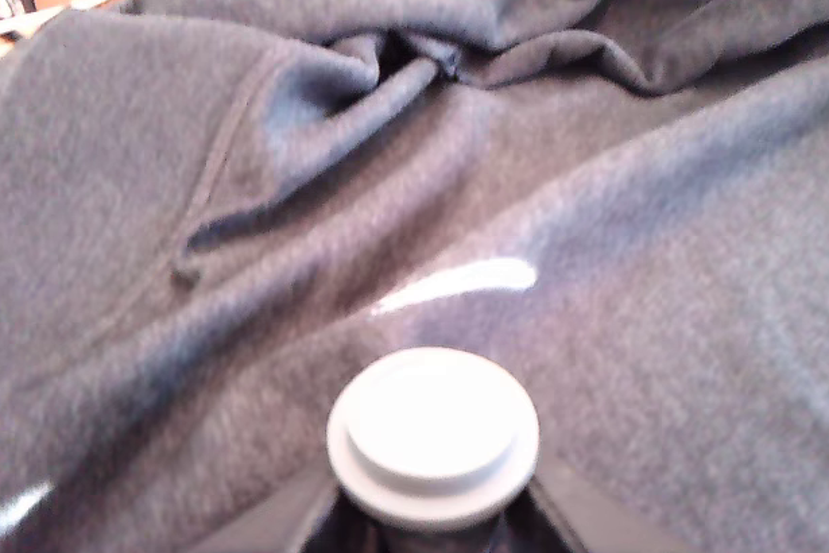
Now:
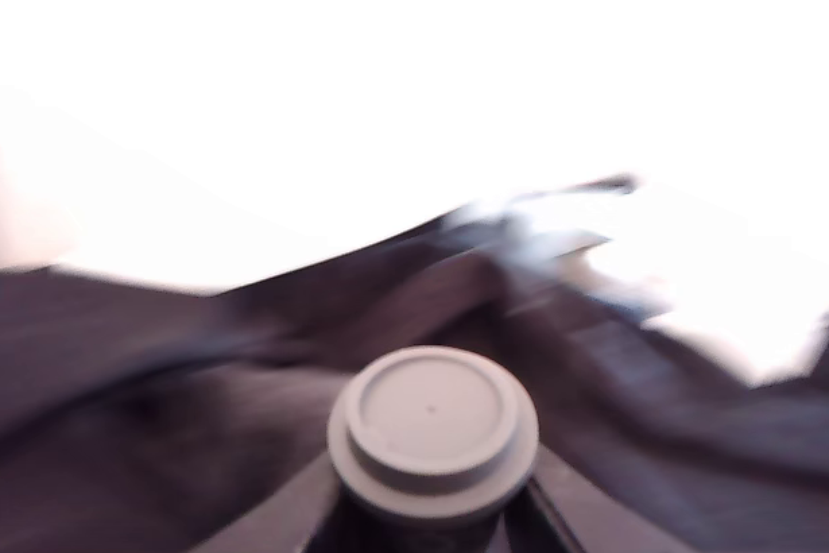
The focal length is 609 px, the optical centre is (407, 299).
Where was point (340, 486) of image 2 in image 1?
on the gripper
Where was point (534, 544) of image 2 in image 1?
on the gripper
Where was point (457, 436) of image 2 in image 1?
moved
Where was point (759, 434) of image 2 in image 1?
out of view
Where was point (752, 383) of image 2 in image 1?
out of view
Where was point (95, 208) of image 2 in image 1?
out of view
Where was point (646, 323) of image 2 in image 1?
out of view
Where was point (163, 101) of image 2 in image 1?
out of view
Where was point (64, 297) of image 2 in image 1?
out of view
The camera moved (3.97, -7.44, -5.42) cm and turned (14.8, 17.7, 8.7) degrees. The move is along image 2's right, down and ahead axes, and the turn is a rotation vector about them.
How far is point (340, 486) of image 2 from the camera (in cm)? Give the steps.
In image 1: it moves with the camera, so can't triangulate
Estimated depth ~ 10.3 cm
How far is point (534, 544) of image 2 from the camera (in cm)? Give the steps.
In image 1: it moves with the camera, so can't triangulate
Estimated depth ~ 10.2 cm
